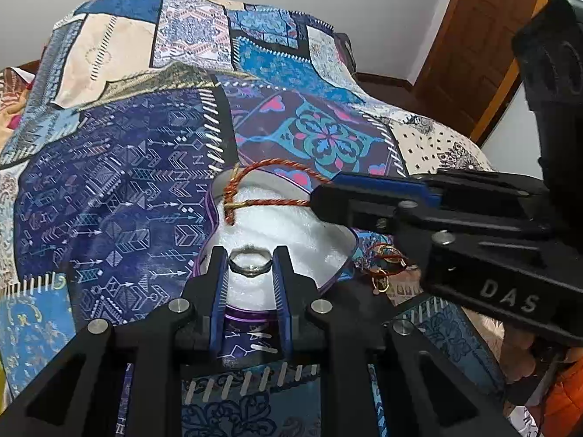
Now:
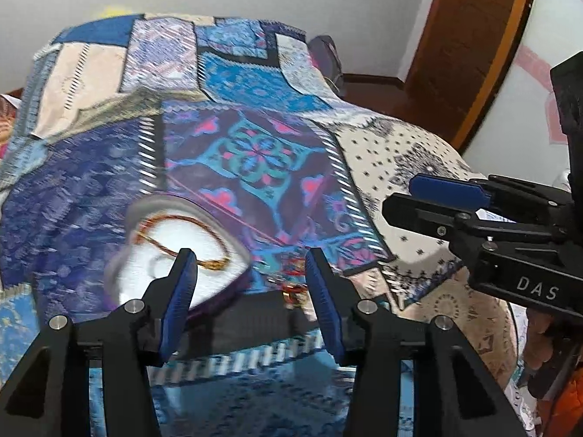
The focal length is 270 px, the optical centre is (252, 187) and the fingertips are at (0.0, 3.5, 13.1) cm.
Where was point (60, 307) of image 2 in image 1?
[110, 304]
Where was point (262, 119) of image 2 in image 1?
[322, 104]
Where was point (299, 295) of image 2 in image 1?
[384, 280]
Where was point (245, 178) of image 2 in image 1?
[319, 160]
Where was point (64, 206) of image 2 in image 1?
[113, 178]
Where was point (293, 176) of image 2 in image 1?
[361, 163]
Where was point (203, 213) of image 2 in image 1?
[300, 191]
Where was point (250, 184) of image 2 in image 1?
[324, 167]
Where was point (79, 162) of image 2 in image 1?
[128, 129]
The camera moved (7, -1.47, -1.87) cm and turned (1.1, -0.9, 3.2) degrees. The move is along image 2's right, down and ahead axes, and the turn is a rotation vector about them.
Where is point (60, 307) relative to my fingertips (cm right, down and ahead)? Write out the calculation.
Match in image 1: (110, 304)
Lens distortion: too large to triangulate
Depth by eye ≈ 15.3 cm
Right of the camera ≈ -14.8 cm
Down from the camera ≈ 9.3 cm
From the fingertips = (right, down, depth) - fingertips = (-14.8, 9.3, 15.3) - (0.0, 3.5, 13.1) = (-14.8, 5.8, 2.2) cm
Between the fingers? no
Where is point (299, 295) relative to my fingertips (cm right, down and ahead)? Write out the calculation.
Match in image 1: (384, 280)
Lens distortion: too large to triangulate
Depth by eye ≈ 19.7 cm
Right of the camera ≈ 3.7 cm
Down from the camera ≈ 8.5 cm
From the fingertips = (right, down, depth) - fingertips = (3.7, 8.5, 19.7) - (0.0, 3.5, 13.1) = (3.7, 5.0, 6.6) cm
Between the fingers? no
